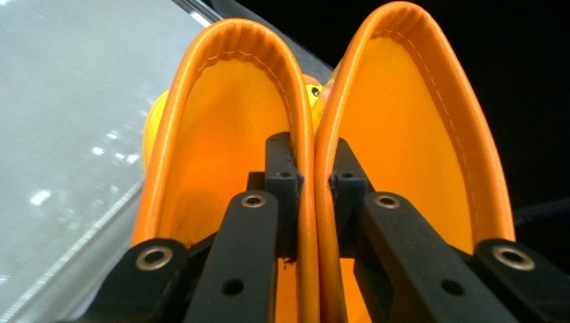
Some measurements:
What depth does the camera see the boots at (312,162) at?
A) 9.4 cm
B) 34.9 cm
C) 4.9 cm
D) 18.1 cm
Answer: A) 9.4 cm
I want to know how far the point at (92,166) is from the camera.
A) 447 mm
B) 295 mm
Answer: A) 447 mm
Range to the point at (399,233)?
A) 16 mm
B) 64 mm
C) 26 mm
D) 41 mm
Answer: B) 64 mm
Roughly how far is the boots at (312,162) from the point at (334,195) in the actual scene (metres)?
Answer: 0.014 m
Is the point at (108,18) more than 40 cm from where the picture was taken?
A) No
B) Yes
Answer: B) Yes
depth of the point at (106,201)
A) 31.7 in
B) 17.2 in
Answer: B) 17.2 in
